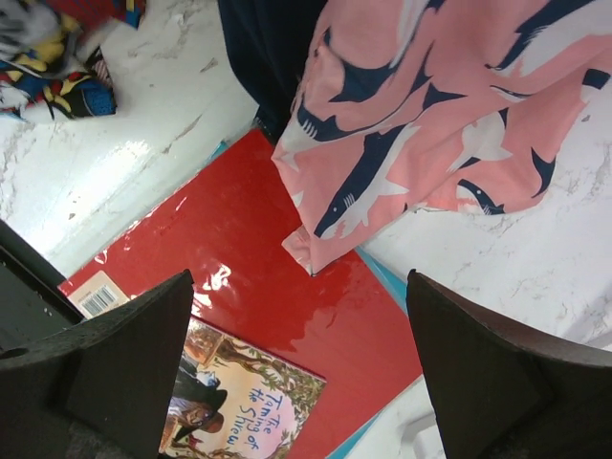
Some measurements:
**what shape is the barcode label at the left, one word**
Rectangular

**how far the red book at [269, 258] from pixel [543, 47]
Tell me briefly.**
A straight line from the red book at [269, 258] to pixel [543, 47] would be 26 cm long.

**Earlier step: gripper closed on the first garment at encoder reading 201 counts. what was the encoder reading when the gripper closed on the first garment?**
It read 201 counts.

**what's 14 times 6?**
It's 84.

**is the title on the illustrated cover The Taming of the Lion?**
No, it's The Taming of the Shrew.

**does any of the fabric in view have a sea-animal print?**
Yes, the pink fabric is printed with sharks.

